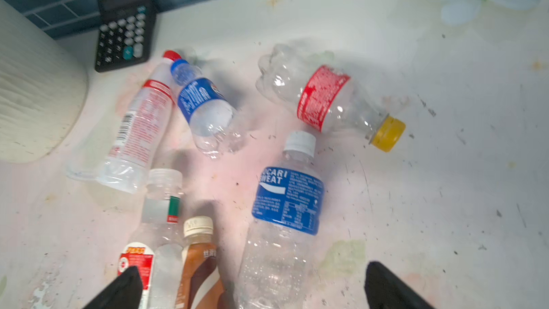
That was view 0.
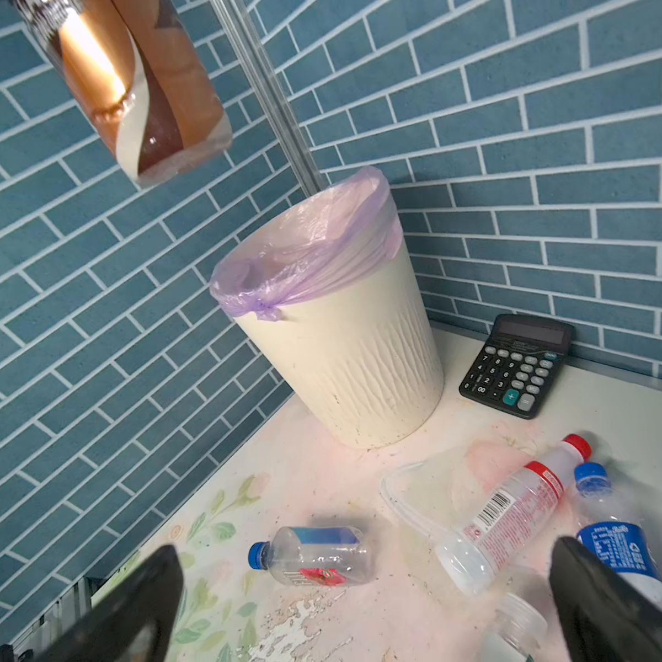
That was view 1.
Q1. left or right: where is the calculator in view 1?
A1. right

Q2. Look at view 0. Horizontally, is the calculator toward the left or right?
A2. left

